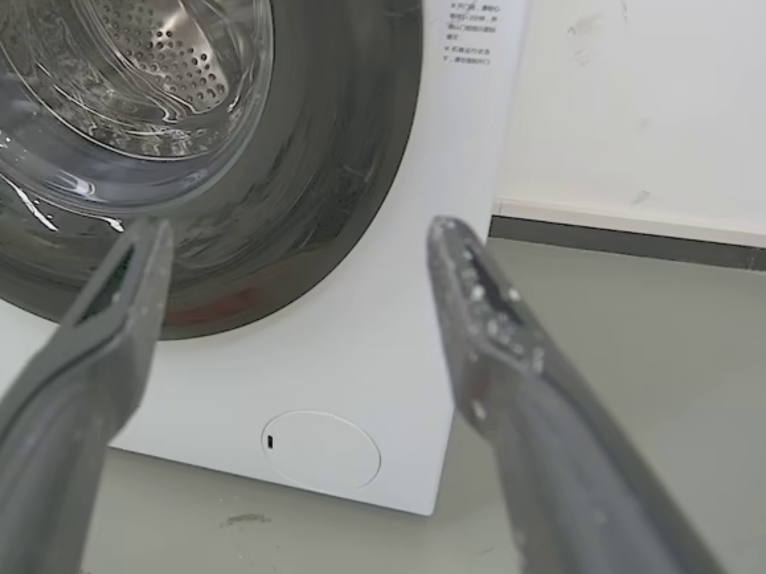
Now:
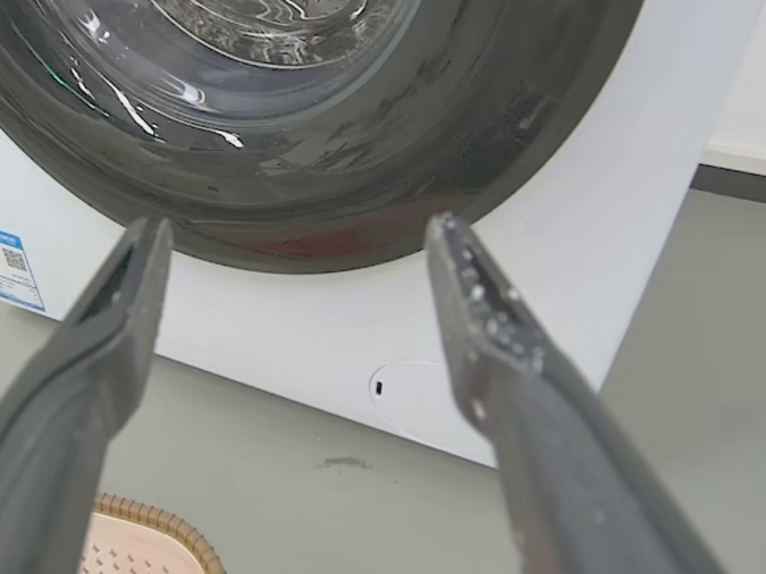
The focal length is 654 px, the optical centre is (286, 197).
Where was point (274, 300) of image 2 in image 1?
[170, 368]
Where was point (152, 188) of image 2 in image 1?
[48, 273]
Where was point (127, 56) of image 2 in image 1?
[26, 158]
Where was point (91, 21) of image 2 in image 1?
out of view
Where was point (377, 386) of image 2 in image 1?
[268, 440]
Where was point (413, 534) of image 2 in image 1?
out of view
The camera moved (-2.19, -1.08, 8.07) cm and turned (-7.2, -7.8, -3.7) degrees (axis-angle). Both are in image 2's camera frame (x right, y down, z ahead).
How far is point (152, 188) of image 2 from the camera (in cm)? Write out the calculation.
Same point in image 1: (48, 273)
Lens distortion: small
Without the rotation = (48, 273) rotated by (7.2, 7.8, 3.7) degrees = (144, 177)
Disparity in y = 177 − 188 = -11 px
Pixels from centre = 177 − 197 = -20 px
Depth = (focal length × move down − pixels from centre × move ahead) / disparity = (654 × (-1.08) − (-20) × 8.07) / (-11) = (-706.32 − (-161.4)) / (-11) = -544.92 / (-11) = 49.5 cm
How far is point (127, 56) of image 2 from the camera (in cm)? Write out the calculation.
Same point in image 1: (26, 158)
Lens distortion: small
Without the rotation = (26, 158) rotated by (7.2, 7.8, 3.7) degrees = (127, 64)
Disparity in y = 64 − 56 = 8 px, too small to triangulate
Depth ≈ 49.0 cm
